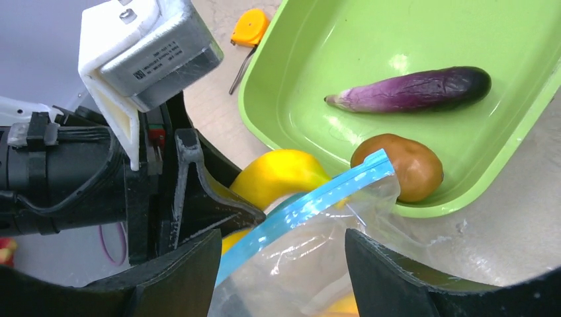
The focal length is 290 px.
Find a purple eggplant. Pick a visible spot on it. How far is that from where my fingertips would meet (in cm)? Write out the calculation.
Where the fingertips would meet: at (281, 232), depth ≈ 14.6 cm
Purple eggplant: at (410, 89), depth ≈ 29.1 cm
Forward = object depth - fingertip depth = 29.1 - 14.6 = 14.5 cm
Right of the fingertips ≈ 13.0 cm
Down from the fingertips ≈ -11.0 cm
Distance = √(forward² + right² + down²) = √(14.5² + 13.0² + (-11.0)²) = 22.4 cm
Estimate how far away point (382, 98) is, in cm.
30.9
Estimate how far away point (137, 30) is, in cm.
9.4
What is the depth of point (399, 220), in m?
0.309
